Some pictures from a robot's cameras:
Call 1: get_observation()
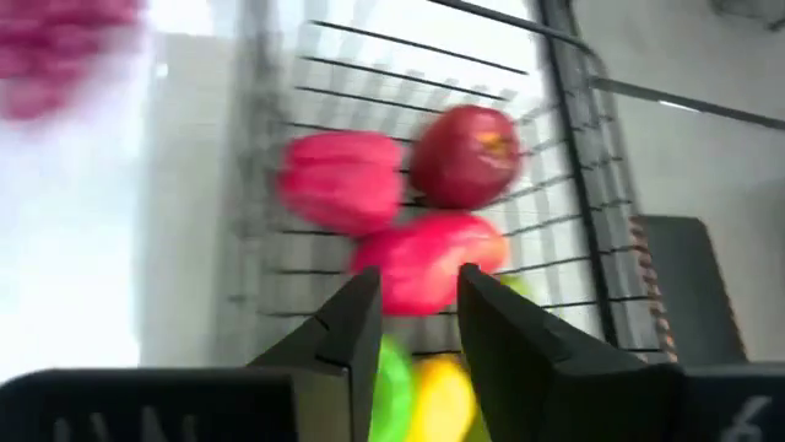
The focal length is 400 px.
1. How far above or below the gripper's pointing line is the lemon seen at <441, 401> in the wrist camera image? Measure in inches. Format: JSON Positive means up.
{"up_in": -5.0}
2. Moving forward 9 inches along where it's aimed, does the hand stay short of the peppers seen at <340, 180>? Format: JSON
{"estimate": false}
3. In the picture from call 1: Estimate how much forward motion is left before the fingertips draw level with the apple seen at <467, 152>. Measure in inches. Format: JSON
{"estimate_in": 6.2}
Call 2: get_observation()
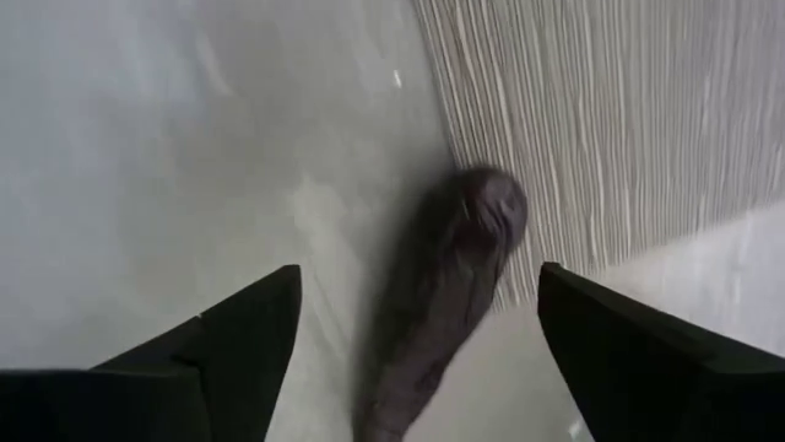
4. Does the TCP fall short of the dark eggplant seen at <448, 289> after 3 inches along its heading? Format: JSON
{"estimate": false}
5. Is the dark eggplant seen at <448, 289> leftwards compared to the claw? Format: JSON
{"estimate": false}
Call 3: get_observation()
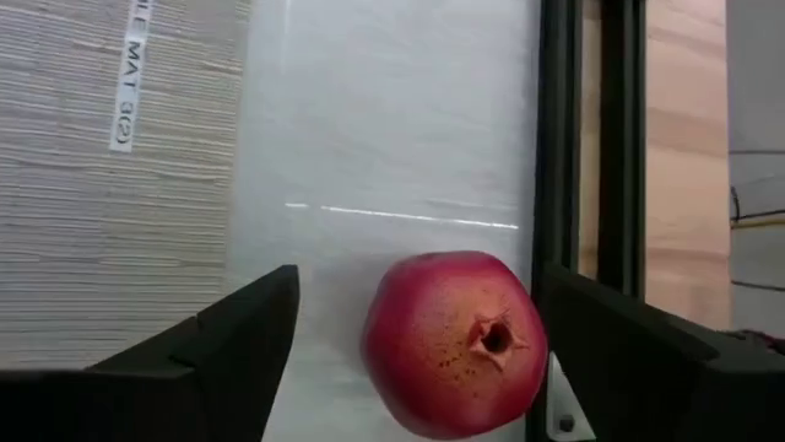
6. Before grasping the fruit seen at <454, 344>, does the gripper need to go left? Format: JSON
{"estimate": false}
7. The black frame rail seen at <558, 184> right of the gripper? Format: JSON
{"estimate": true}
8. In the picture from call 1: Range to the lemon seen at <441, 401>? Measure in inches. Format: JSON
{"estimate_in": 9.2}
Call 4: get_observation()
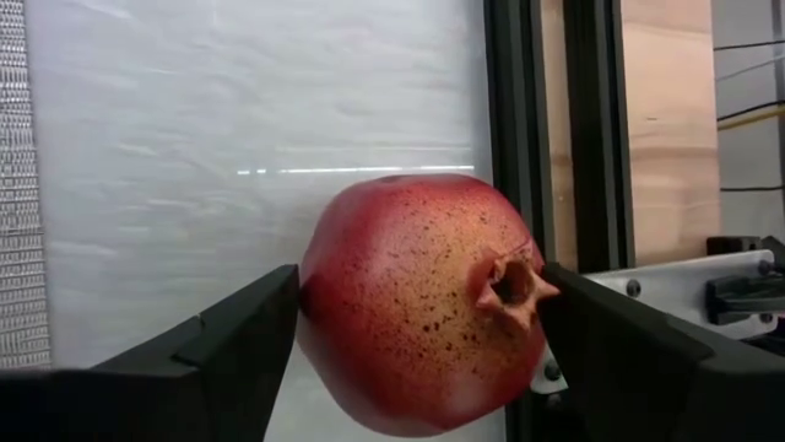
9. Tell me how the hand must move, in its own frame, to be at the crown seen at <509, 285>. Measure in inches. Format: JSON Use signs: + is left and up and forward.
{"left_in": -0.8, "up_in": 0.2, "forward_in": -0.3}
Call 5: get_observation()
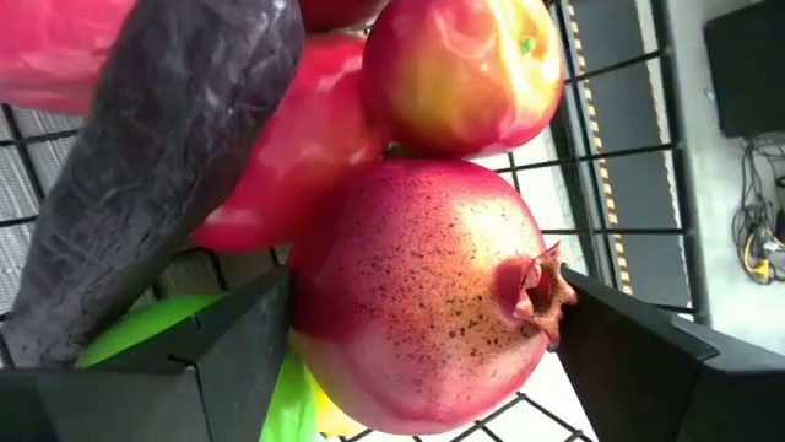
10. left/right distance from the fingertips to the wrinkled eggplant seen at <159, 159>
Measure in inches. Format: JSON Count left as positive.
{"left_in": 2.5}
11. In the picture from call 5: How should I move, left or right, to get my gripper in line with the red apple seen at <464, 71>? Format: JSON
{"estimate": "right"}
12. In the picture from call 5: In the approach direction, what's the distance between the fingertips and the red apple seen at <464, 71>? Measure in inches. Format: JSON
{"estimate_in": 0.9}
